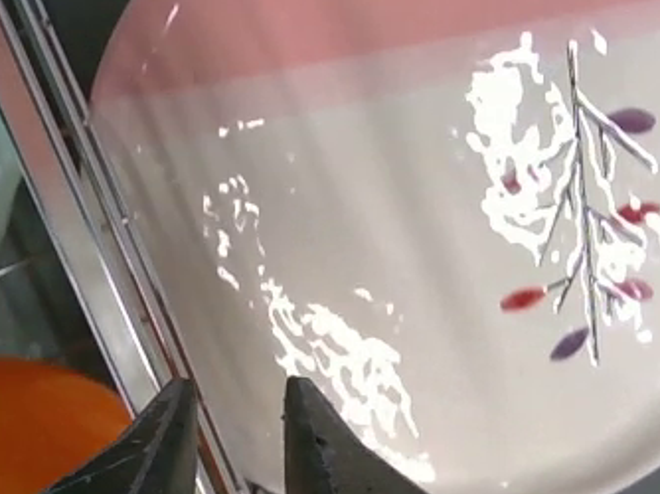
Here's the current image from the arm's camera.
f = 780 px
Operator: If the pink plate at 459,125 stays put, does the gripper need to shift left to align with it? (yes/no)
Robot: no
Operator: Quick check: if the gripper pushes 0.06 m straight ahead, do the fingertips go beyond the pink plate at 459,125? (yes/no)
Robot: no
